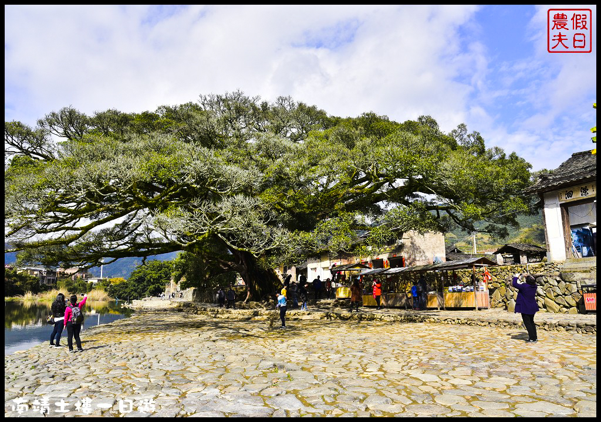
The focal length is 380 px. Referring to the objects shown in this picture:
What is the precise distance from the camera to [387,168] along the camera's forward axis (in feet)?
53.4

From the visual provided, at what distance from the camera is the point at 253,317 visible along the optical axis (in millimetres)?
18969

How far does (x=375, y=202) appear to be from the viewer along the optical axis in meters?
21.0

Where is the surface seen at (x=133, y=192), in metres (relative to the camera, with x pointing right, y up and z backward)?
(-6.26, 0.69, -14.17)

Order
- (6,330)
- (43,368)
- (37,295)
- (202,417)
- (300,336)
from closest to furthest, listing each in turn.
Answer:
(202,417), (43,368), (300,336), (6,330), (37,295)

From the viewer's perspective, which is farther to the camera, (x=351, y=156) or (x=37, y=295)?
(x=37, y=295)

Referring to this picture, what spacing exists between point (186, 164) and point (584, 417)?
12.9 metres

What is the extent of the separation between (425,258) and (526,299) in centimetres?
3028

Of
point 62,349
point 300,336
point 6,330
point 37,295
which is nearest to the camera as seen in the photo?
point 62,349

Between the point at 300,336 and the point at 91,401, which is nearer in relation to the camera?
the point at 91,401

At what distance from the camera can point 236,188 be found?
15.0 meters

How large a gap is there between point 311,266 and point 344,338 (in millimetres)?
39311

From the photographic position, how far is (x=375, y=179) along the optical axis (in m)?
17.7

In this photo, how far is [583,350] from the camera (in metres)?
8.39

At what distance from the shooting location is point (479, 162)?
58.7 ft

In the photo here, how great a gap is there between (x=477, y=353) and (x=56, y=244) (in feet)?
53.3

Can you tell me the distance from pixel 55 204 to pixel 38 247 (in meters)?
3.22

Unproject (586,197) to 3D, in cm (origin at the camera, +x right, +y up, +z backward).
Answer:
(1121, 54, -1483)

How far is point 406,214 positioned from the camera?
16562mm

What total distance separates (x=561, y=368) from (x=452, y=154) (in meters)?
11.8

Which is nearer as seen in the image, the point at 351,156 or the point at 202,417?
the point at 202,417

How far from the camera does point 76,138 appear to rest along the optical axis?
706 inches

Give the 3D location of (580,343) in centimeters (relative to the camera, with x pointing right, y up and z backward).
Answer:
(685, -326, -926)
